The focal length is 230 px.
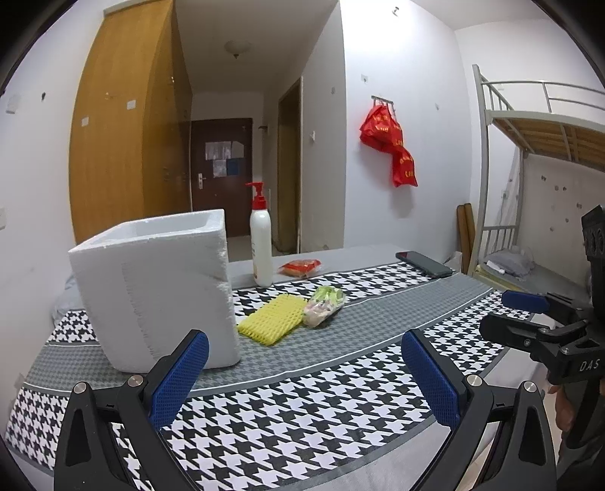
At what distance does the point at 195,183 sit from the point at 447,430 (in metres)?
3.990

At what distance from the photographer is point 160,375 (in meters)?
0.068

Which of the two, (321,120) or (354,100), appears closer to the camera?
(354,100)

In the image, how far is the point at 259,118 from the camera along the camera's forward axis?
3.337 meters

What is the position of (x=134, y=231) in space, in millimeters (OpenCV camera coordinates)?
(-263, -48, 290)

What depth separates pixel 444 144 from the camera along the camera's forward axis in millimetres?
1622

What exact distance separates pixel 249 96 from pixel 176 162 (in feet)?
6.724

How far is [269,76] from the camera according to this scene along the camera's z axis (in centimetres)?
257.3

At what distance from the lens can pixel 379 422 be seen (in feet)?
0.568

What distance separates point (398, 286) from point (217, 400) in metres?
0.388

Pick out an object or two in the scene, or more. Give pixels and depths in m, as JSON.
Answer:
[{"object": "checked tabletop", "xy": [321, 408], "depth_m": 0.195}]

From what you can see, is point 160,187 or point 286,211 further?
point 286,211

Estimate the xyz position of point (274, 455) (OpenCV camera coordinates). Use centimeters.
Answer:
(-2.5, 16.2, 14.5)

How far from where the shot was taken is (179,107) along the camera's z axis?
1.956m

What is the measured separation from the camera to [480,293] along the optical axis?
39.9cm

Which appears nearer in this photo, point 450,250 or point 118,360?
point 118,360

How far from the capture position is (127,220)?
1094 mm

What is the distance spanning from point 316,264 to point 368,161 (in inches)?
48.01
